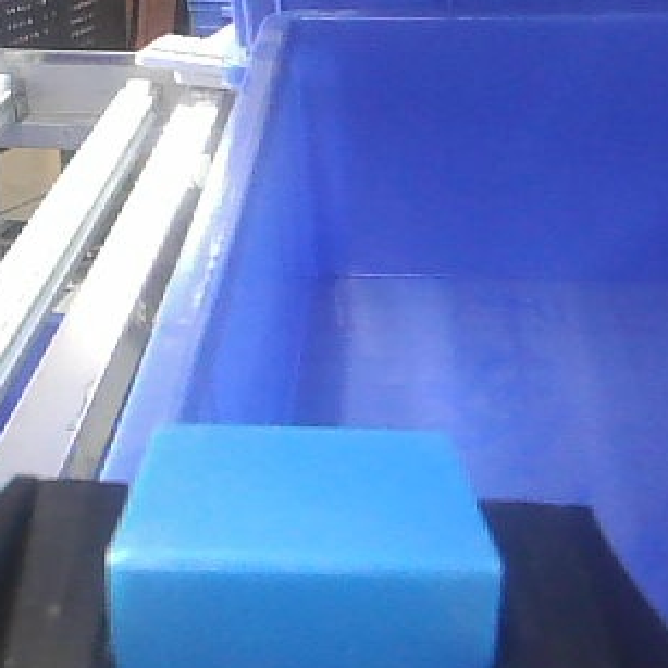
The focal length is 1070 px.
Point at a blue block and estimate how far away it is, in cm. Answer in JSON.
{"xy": [301, 647], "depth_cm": 8.9}
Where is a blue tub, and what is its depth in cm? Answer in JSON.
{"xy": [584, 362], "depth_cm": 59.5}
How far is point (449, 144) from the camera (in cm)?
62.8
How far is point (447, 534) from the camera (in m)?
0.093
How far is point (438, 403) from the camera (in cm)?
57.2
